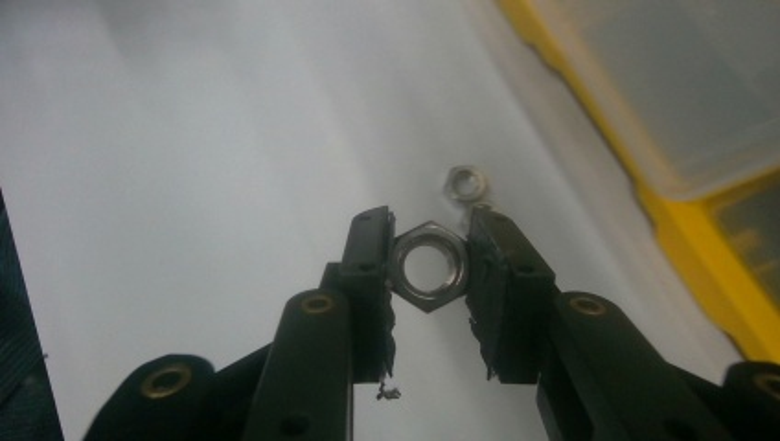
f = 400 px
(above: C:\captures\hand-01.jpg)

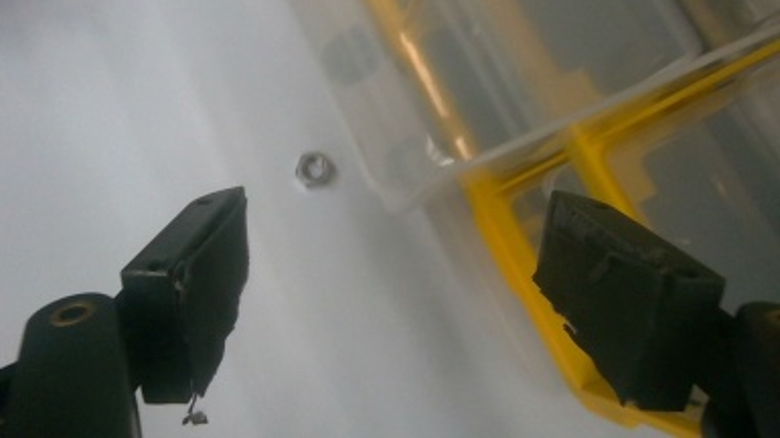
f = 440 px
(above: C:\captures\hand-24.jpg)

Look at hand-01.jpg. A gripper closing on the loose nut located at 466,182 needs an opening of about 23 mm.
